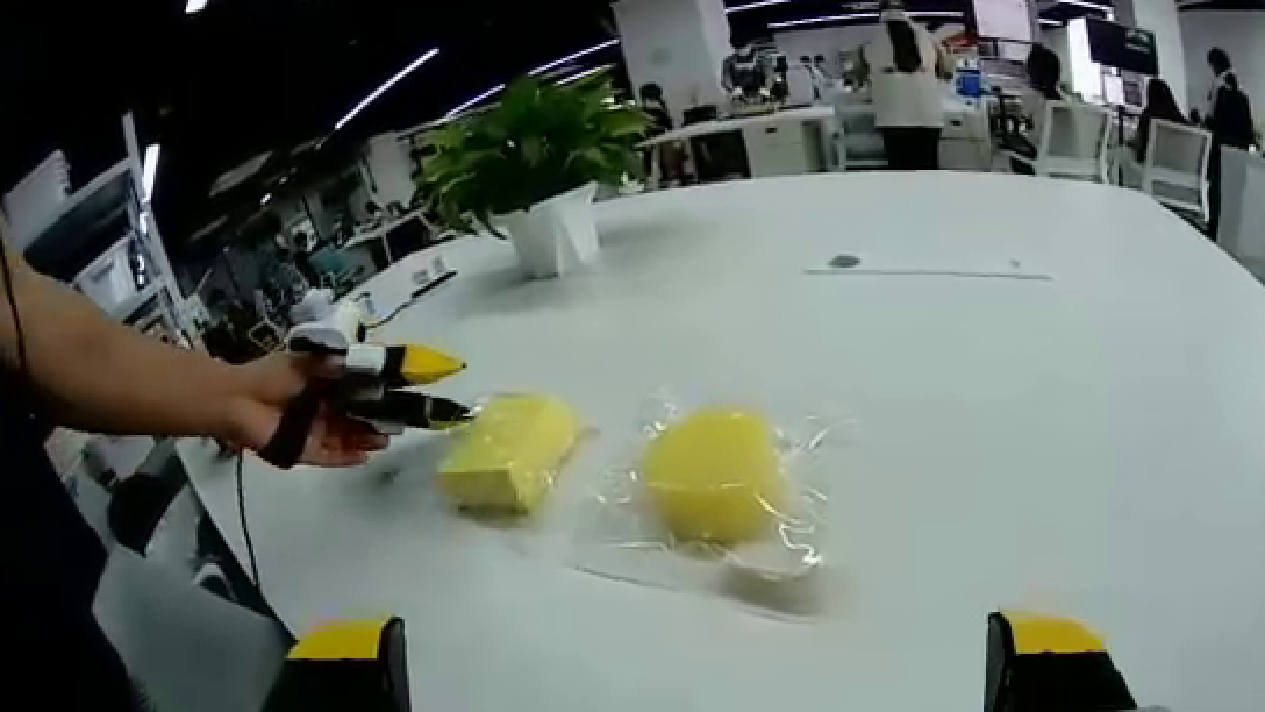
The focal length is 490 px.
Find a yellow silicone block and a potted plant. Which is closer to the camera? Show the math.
Yellow silicone block: pixel (710, 473), depth ≈ 26.1 cm
Potted plant: pixel (561, 126), depth ≈ 62.0 cm
Comparison: 26.1 < 62.0
Closer: yellow silicone block
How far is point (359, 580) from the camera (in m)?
0.295
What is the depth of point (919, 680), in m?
0.178
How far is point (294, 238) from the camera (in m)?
4.082
